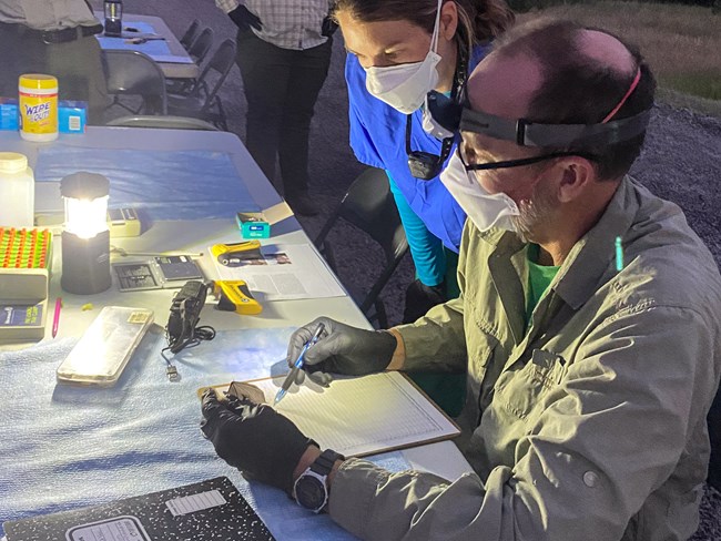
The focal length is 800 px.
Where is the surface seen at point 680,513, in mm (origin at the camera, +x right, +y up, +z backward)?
(479, -365, -1194)

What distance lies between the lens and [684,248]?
1159 millimetres

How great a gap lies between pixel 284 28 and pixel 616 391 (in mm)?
3080

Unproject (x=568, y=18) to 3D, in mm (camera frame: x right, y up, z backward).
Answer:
(321, 389, -1230)

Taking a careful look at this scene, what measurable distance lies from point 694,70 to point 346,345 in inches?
97.6

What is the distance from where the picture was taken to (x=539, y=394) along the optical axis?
121 centimetres

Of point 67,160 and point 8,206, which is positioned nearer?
point 8,206

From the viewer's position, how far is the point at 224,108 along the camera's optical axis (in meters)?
5.59

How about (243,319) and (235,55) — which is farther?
(235,55)

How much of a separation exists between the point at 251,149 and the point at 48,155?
5.80 ft

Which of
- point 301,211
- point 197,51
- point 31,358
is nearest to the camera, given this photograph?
point 31,358

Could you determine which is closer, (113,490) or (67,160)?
(113,490)

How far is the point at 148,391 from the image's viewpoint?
1267 mm

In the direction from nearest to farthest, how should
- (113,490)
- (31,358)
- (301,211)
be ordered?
(113,490)
(31,358)
(301,211)

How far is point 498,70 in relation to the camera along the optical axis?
3.77 feet

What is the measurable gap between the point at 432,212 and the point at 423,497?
0.99 meters

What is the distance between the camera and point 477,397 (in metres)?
1.47

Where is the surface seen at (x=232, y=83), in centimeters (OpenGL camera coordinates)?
(-102, 148, -632)

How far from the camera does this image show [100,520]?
0.96 meters

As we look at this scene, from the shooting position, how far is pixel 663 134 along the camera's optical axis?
3.68 meters

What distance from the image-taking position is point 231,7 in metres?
3.78

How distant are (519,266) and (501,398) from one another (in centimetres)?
23

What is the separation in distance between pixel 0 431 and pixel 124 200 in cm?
99
